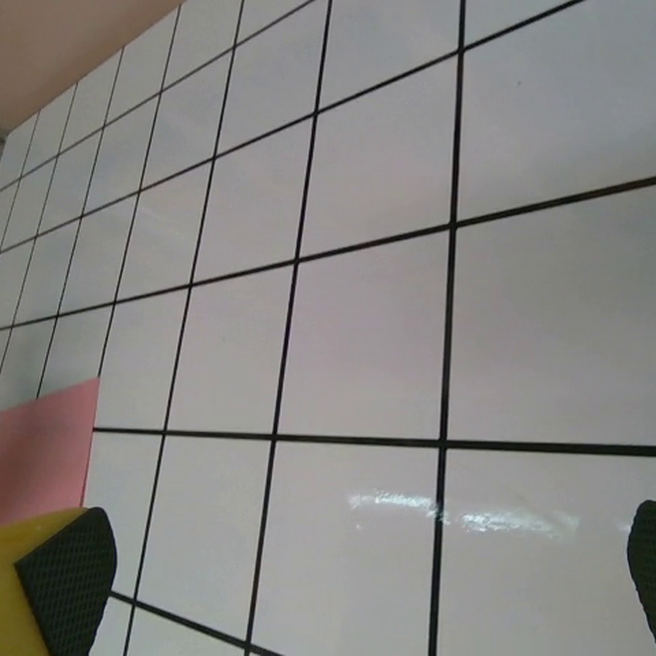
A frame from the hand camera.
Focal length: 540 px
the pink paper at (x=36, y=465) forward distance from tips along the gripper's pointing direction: 28cm.
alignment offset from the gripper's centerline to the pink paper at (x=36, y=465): 27cm to the left, then 22cm down.
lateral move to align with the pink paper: 27cm to the left.
